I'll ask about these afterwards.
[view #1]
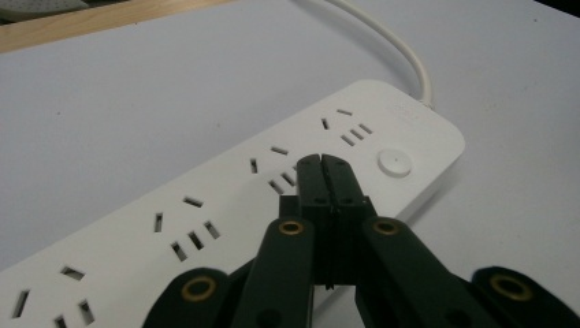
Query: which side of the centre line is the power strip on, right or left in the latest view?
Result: left
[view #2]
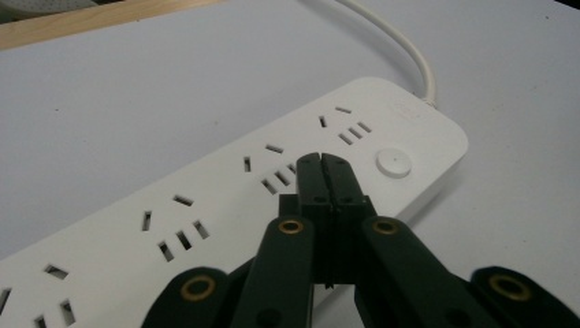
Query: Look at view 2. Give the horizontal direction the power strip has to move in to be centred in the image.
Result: right
